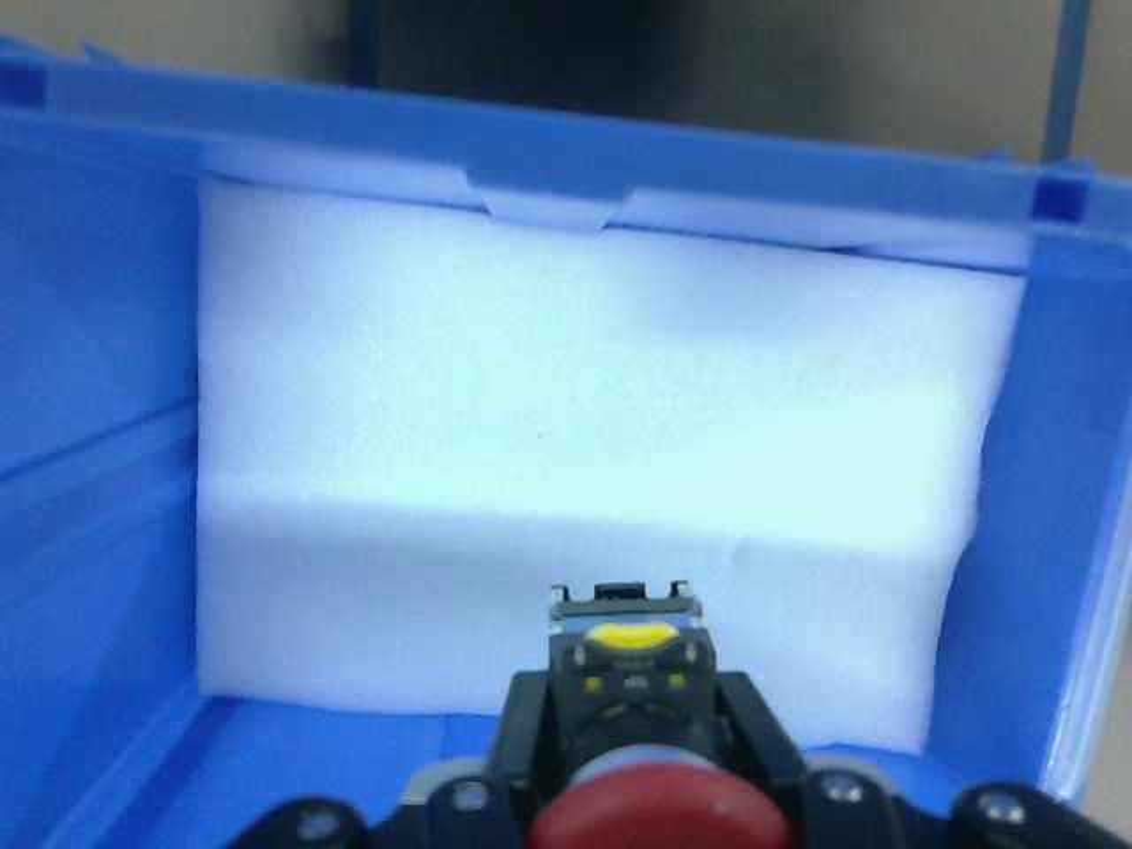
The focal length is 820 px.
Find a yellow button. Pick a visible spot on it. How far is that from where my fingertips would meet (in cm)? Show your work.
Where the fingertips would meet: pixel (630, 720), depth ≈ 16.0 cm
Yellow button: pixel (642, 635), depth ≈ 15.0 cm
Forward = object depth - fingertip depth = 15.0 - 16.0 = -1.0 cm
Right of the fingertips ≈ 0.2 cm
Down from the fingertips ≈ -1.9 cm
Total distance = √(forward² + right² + down²) = √((-1.0)² + 0.2² + (-1.9)²) = 2.2 cm
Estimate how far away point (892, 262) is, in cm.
26.2
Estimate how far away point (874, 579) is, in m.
0.28
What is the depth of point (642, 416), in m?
0.27
